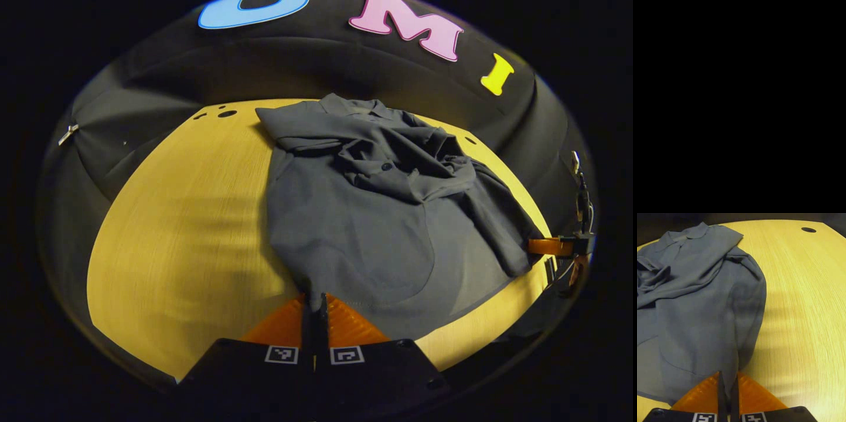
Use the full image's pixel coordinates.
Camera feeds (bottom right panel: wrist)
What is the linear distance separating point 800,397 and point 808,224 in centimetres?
63.6

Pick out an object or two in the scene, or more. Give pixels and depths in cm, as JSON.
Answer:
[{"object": "shirt", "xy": [678, 318], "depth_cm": 22.6}]

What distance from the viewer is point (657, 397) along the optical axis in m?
0.15

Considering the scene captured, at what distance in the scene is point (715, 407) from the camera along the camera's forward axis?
0.08m

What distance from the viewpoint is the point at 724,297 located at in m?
0.24

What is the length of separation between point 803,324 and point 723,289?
0.492 ft

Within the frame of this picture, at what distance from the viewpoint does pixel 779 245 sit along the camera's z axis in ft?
1.11

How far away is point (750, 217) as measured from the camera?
1.515ft

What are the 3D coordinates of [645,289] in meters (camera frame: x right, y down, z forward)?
(-0.196, -0.064, 0.246)

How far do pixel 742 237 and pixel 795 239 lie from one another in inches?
6.32

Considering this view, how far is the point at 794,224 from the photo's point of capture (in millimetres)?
434

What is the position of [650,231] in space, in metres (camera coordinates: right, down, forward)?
(-0.406, -0.450, 0.458)

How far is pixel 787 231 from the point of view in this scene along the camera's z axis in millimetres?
390

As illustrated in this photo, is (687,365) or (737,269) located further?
(737,269)

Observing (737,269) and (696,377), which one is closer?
(696,377)

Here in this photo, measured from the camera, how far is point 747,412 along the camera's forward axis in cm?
7.5

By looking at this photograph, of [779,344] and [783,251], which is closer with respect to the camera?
[779,344]

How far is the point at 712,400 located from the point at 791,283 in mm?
242
